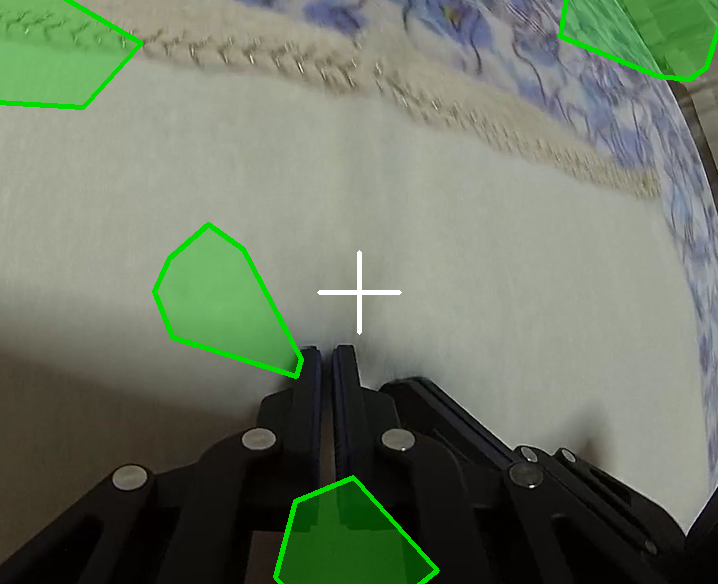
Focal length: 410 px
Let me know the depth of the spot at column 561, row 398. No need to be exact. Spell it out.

seven inches

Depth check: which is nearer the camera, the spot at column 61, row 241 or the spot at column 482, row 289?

the spot at column 61, row 241

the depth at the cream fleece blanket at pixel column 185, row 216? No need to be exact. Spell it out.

five inches

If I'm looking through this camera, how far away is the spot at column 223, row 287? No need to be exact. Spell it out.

five inches

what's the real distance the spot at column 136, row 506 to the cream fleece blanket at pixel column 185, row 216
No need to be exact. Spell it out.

three inches

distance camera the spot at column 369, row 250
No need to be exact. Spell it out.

six inches

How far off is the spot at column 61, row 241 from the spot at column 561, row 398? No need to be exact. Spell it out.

eight inches

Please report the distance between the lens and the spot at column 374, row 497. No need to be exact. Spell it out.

three inches

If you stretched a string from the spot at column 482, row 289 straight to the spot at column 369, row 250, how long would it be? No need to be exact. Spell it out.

two inches

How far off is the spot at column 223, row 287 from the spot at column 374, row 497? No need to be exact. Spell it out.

three inches

